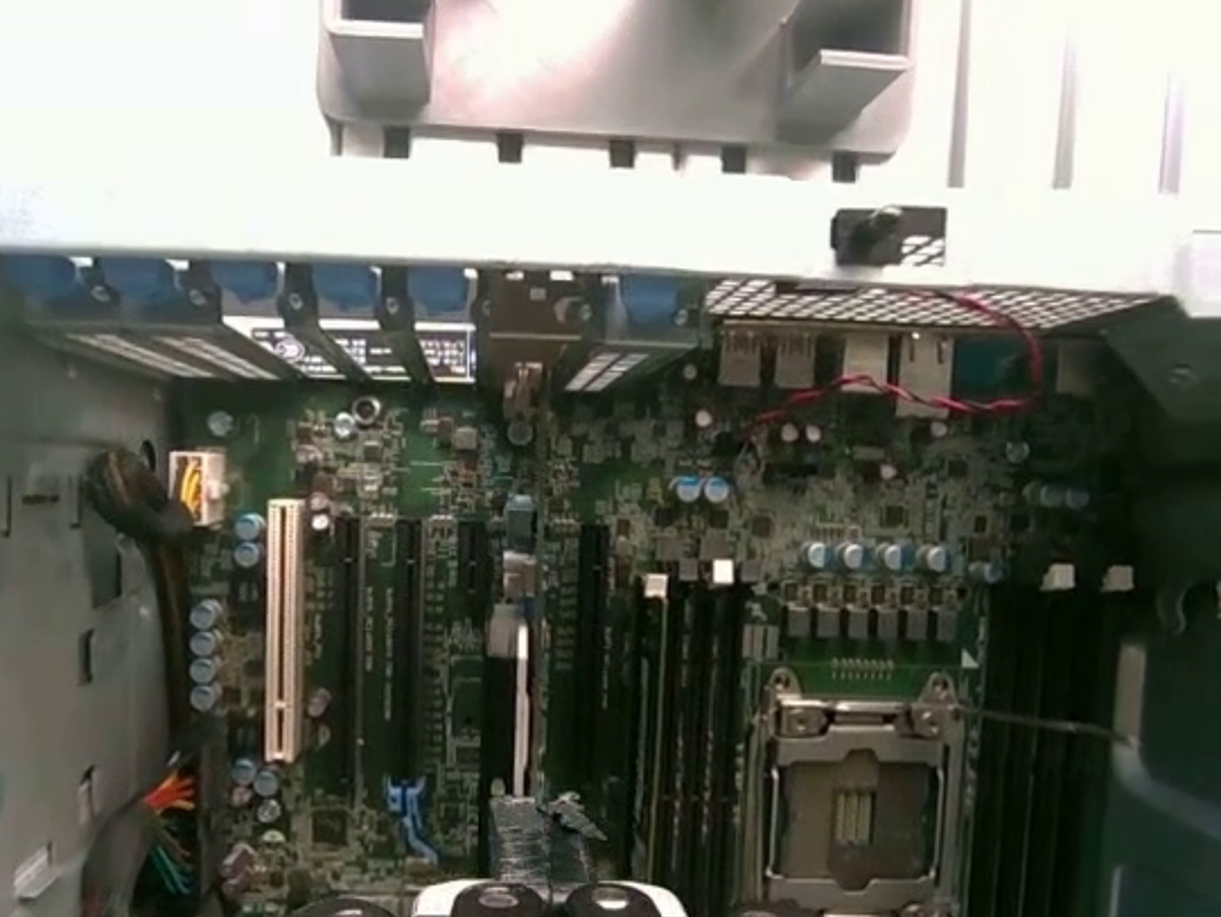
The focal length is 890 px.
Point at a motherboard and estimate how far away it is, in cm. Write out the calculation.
Pixel: (642, 604)
Edge pixels: (193, 615), (991, 651)
Size in the image = √((991 − 193)² + (651 − 615)²) = 799 px
Physical size ≈ 27.3 cm
Depth = focal length × physical size ÷ size in the image = 890 × 27.3 ÷ 799 = 30.4 cm
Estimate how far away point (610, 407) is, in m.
0.299
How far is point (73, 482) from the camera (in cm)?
23.1
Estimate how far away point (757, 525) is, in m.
0.301
